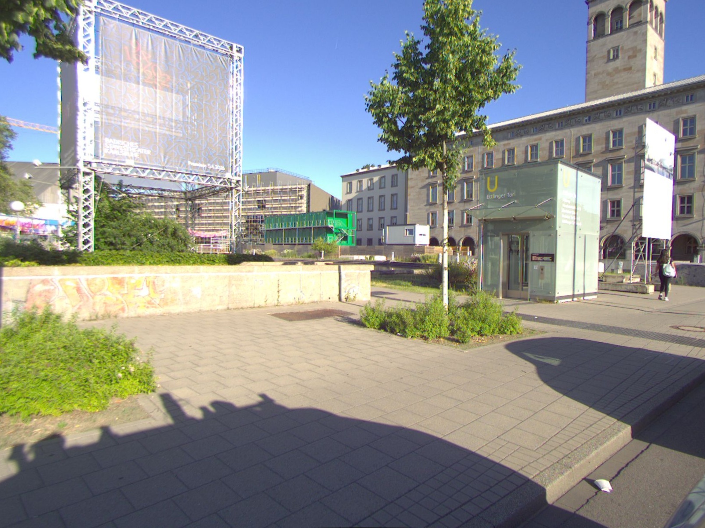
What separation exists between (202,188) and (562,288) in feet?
48.7

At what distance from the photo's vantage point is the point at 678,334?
309 inches

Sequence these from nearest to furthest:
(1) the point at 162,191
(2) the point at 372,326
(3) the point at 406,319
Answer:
(3) the point at 406,319, (2) the point at 372,326, (1) the point at 162,191

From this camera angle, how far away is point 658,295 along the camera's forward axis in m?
15.9

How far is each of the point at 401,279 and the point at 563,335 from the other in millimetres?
10656

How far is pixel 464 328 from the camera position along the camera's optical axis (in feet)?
23.4

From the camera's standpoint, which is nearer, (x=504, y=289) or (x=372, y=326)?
(x=372, y=326)

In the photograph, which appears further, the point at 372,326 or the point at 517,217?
the point at 517,217

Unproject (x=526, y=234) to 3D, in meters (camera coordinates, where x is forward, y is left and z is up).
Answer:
(15.87, -6.41, 1.04)

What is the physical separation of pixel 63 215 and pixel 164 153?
3751 mm

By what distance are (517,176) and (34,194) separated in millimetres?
72663

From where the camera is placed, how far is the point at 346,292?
11.6 m

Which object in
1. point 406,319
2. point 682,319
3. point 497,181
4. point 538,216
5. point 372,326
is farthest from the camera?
point 497,181

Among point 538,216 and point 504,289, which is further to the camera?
point 504,289

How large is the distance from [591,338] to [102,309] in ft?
28.4

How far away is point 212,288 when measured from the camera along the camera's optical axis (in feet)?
30.5

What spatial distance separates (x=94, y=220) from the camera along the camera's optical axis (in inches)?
607

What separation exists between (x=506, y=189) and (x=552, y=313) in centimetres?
537

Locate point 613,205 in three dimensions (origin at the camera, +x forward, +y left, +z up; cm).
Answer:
(5226, -3183, 688)

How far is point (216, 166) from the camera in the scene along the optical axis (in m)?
16.1

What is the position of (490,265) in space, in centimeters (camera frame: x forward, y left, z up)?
(1488, -476, -7)

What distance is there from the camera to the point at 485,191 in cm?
1496

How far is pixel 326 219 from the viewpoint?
7656cm
